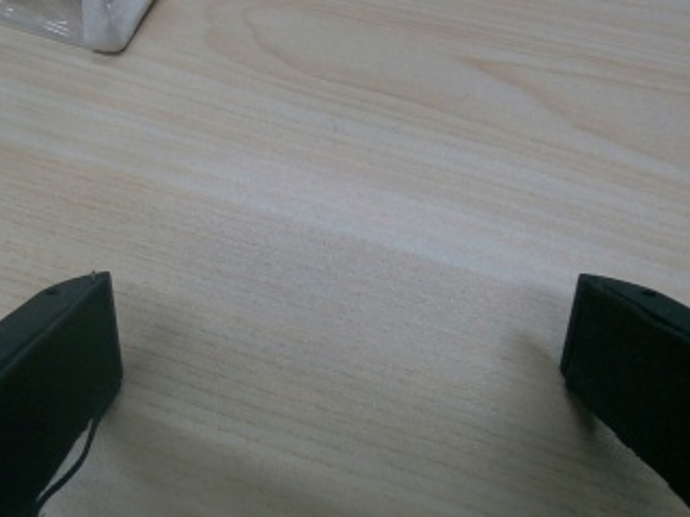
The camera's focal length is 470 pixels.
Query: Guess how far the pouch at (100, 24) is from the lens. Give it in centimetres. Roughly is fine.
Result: Somewhere near 13 cm.
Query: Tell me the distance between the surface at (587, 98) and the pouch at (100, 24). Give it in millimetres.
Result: It comes to 146 mm.
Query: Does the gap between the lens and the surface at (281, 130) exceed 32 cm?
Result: No.
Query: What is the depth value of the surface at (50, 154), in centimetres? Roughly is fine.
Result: 12 cm from the camera.
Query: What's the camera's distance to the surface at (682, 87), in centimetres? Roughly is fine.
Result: Depth: 15 cm.
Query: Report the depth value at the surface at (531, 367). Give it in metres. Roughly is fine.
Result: Approximately 0.10 m.
